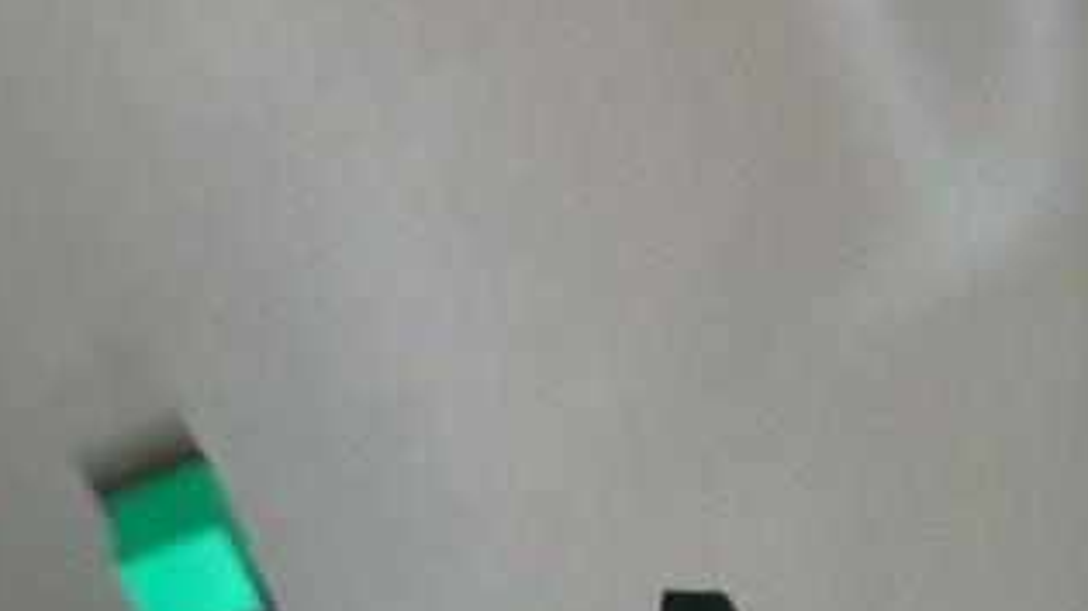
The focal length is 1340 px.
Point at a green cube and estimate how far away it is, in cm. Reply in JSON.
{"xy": [184, 571], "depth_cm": 39.4}
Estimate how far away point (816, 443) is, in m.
0.467
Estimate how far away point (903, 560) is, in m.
0.496
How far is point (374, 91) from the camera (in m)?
0.387
